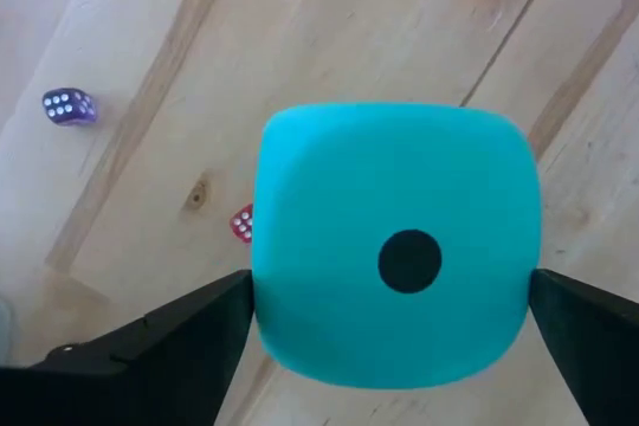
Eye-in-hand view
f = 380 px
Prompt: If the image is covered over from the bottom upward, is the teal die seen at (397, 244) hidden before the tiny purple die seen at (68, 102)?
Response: yes

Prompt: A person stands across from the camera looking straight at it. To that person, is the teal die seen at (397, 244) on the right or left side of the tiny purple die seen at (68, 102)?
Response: left

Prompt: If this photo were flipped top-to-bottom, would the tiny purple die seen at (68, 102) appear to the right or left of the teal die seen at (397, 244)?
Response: left

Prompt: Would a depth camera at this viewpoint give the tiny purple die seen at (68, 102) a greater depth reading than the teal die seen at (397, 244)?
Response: yes

